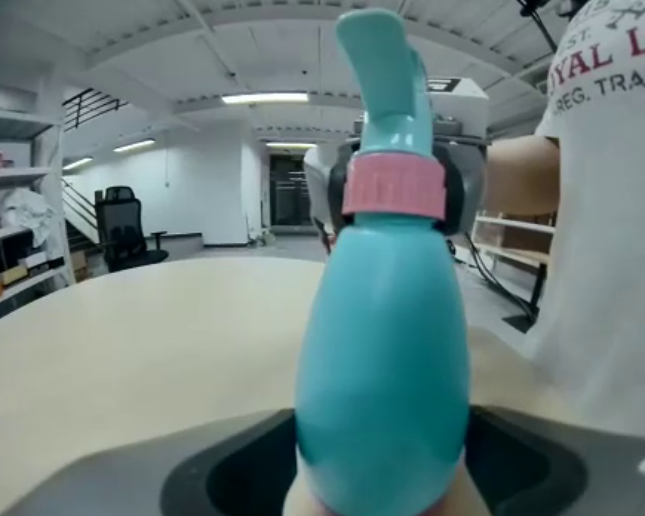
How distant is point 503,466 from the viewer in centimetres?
3.8

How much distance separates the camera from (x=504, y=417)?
0.046 metres

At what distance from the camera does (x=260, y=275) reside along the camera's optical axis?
0.509 meters

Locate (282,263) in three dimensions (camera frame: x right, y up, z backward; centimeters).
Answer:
(-10.5, -1.3, -60.3)

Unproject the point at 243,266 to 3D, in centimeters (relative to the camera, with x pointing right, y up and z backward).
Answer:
(-19.9, -1.7, -57.7)

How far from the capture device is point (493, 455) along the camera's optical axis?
0.043 meters

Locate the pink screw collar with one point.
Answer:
(390,189)

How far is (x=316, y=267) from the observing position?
57.0 centimetres

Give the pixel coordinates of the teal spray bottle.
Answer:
(381, 365)

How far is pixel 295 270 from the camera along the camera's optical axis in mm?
541

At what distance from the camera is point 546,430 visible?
1.29 inches

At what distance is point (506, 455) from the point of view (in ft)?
0.125
